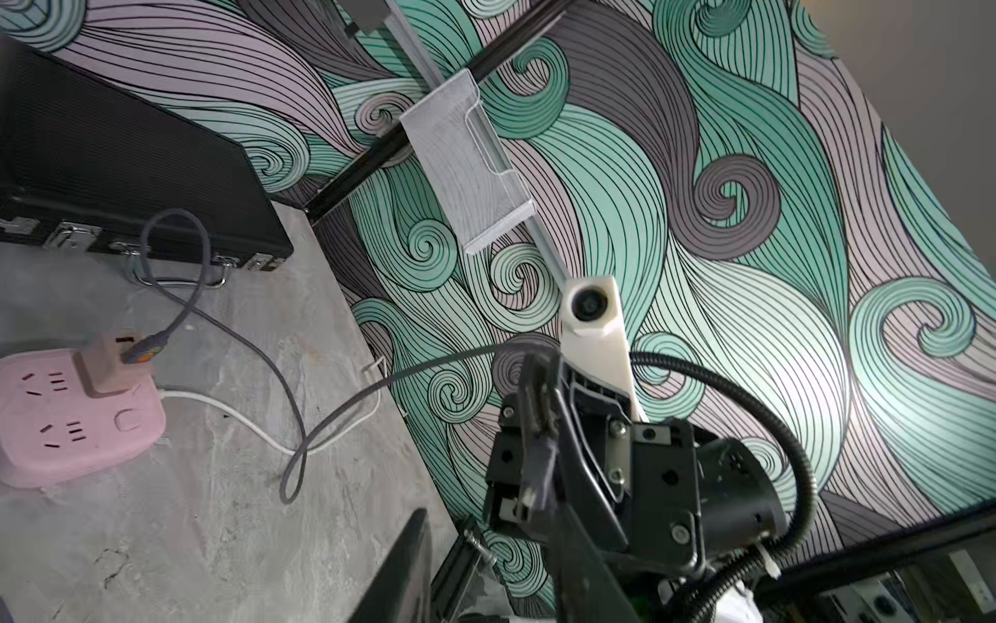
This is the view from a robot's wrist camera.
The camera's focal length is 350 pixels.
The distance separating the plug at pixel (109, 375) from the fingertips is 36.7 centimetres.
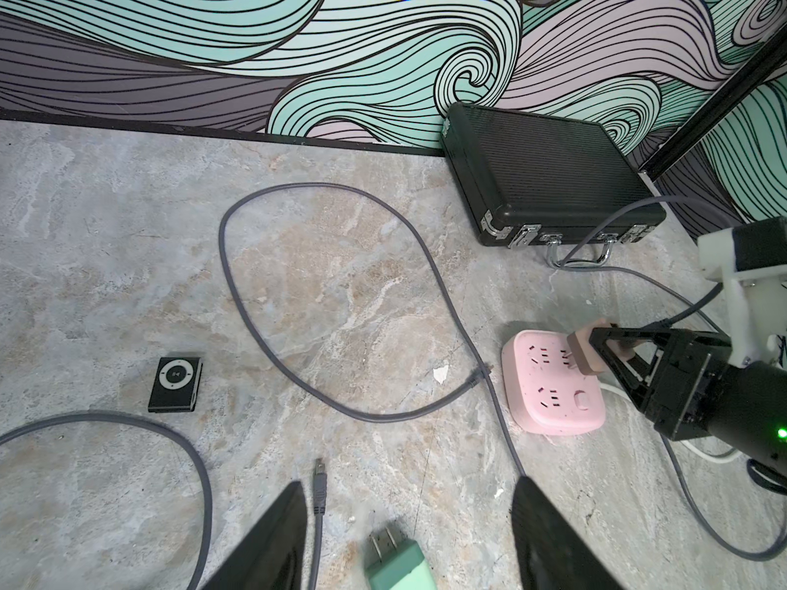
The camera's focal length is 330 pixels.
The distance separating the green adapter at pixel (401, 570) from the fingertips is 18.6 centimetres.
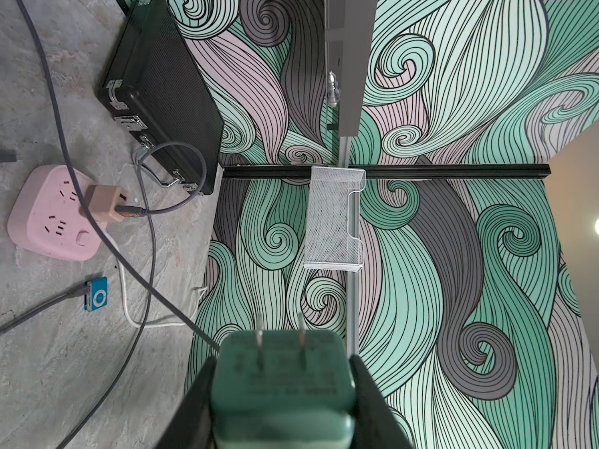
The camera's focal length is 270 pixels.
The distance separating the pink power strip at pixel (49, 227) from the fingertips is 33.8 centimetres.
